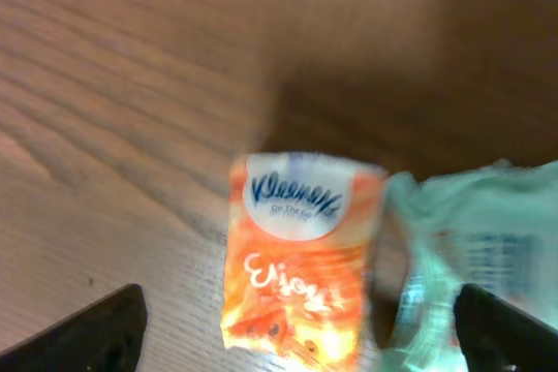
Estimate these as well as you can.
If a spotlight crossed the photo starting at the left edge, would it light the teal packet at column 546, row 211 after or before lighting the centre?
after
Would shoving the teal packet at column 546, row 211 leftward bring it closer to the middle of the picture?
yes
